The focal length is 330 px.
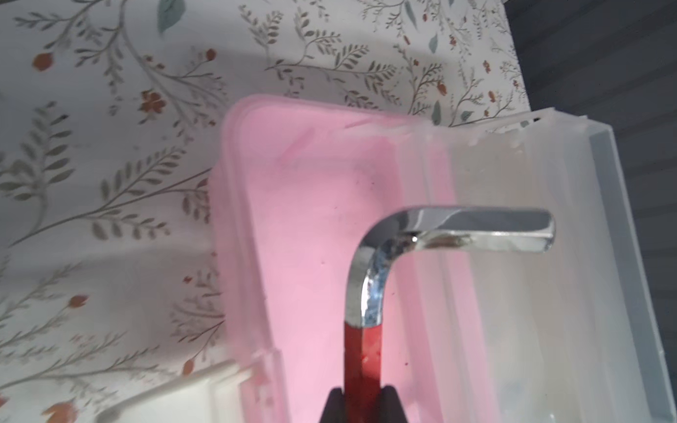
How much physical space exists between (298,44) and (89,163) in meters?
0.165

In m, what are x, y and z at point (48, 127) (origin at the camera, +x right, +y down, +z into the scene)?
(-0.142, -0.038, 0.174)

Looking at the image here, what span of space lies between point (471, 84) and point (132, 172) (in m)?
0.375

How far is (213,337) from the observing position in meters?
0.194

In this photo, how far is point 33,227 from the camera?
163mm

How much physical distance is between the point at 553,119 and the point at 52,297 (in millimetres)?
289

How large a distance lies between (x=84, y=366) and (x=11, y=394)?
2.4 cm

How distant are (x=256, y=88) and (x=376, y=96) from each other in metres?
0.117

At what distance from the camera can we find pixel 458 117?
375 mm

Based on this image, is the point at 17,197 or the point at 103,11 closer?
the point at 17,197

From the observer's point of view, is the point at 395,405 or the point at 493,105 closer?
the point at 395,405

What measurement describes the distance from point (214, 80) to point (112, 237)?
11.0cm

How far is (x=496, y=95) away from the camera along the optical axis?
0.437m

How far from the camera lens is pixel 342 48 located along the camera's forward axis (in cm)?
29.3

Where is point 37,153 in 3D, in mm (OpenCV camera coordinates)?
(-144, -26, 169)

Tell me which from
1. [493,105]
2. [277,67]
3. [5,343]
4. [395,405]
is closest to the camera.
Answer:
[395,405]

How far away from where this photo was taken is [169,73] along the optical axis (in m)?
0.210

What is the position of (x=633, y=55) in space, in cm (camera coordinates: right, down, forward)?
(41.4, -20.5, 43.6)

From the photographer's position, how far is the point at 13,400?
0.149 m

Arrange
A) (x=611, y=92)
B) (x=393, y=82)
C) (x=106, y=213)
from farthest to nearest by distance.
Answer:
1. (x=611, y=92)
2. (x=393, y=82)
3. (x=106, y=213)

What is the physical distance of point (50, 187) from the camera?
0.557 ft

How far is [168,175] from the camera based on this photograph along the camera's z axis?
19.8 cm

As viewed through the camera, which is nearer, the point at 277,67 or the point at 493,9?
the point at 277,67
